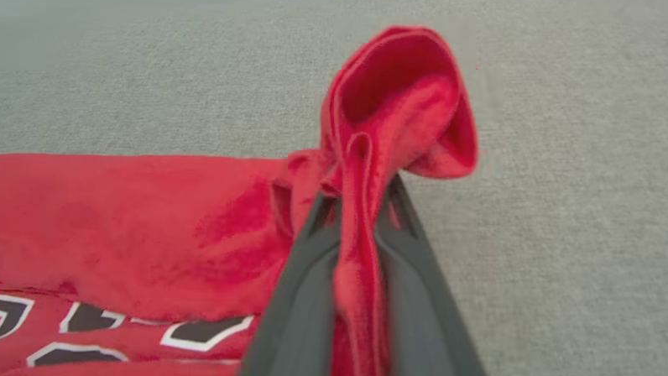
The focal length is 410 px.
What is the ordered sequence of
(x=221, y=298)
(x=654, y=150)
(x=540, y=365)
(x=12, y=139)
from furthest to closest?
(x=12, y=139)
(x=654, y=150)
(x=221, y=298)
(x=540, y=365)

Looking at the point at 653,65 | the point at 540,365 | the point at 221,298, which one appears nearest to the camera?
the point at 540,365

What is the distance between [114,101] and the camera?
264mm

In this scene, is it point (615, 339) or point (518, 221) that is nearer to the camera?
point (615, 339)

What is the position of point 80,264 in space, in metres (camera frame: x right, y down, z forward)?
(-0.105, 0.031, 0.179)

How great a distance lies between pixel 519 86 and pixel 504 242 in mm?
105

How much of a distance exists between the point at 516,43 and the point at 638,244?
0.150 meters

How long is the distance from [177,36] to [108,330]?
231mm

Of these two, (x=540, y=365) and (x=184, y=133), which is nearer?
(x=540, y=365)

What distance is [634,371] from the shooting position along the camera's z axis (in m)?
0.135

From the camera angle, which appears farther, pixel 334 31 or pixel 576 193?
pixel 334 31

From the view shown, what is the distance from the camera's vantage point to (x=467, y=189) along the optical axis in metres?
0.186

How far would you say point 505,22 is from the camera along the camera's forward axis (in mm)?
272

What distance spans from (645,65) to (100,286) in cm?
30.5

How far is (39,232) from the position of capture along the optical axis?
18.9cm

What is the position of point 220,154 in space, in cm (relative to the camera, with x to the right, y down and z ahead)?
(-5.9, -1.8, 21.8)

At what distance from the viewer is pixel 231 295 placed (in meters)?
0.162

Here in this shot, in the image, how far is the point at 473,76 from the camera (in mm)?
233

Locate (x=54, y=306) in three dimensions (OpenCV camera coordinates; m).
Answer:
(-0.113, 0.048, 0.175)

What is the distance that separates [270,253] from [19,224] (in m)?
0.119

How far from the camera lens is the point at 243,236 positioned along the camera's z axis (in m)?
0.172

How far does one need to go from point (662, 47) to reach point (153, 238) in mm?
306

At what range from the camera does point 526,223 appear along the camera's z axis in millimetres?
172
